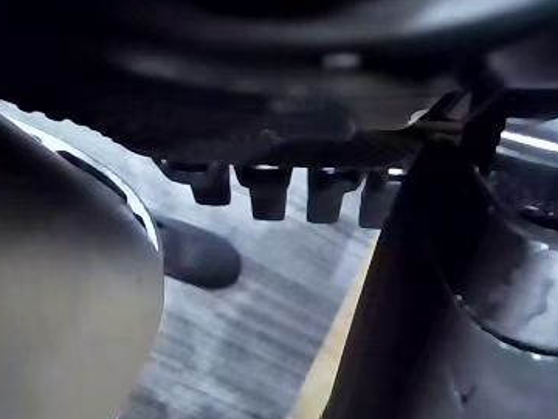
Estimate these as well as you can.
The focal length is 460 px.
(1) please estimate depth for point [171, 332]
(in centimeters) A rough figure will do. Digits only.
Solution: 61
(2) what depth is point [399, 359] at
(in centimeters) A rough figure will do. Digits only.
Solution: 6
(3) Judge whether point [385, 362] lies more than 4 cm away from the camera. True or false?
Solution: true
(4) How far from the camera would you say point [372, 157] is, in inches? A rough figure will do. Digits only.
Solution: 4
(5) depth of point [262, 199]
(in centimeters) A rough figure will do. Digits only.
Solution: 13
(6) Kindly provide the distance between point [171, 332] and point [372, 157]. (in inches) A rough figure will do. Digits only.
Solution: 22
